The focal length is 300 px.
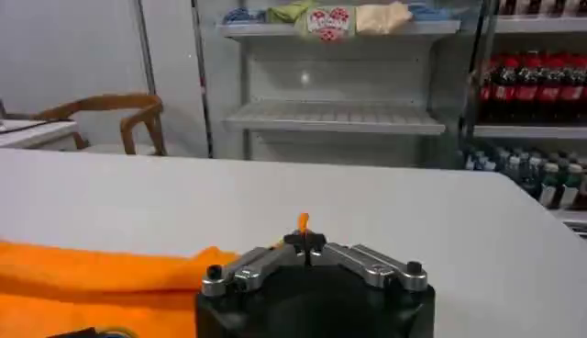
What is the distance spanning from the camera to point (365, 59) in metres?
1.44

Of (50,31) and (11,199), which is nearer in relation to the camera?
(11,199)

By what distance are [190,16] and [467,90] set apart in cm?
148.2

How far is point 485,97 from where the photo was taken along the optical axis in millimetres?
1099

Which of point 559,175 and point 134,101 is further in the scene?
point 134,101

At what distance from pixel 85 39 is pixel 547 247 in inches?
96.26

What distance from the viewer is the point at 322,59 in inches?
57.87

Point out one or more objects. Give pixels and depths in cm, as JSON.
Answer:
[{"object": "shirt", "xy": [101, 275], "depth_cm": 33.1}]

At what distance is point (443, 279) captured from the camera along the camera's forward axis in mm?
326

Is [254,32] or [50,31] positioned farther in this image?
[50,31]

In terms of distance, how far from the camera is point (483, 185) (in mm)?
534

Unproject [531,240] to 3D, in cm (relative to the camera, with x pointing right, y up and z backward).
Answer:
(30.3, -8.4, -38.8)

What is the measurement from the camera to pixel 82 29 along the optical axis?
1890 millimetres

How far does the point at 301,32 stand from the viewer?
1.11 meters

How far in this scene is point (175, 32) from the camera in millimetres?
1751

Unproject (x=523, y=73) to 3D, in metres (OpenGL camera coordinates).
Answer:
(0.801, 0.357, -1.064)

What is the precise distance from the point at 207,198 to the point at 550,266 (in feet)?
1.54

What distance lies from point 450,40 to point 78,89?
7.499 ft
